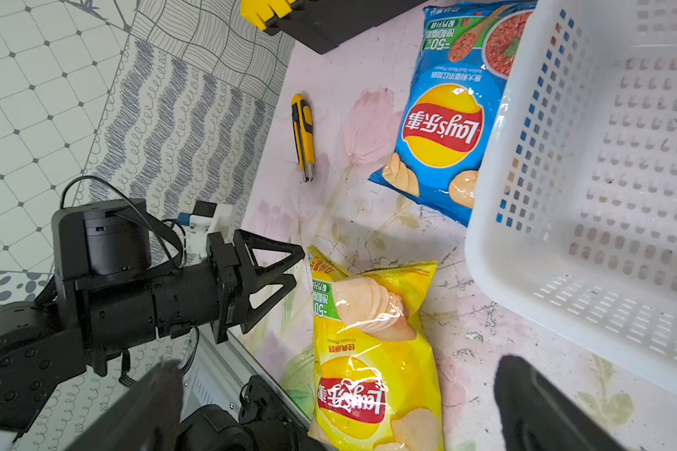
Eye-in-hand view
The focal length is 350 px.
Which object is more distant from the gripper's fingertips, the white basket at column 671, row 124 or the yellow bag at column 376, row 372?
The white basket

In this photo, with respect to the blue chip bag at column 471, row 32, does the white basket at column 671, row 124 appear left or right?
Right

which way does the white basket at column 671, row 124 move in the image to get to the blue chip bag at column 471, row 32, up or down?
Up

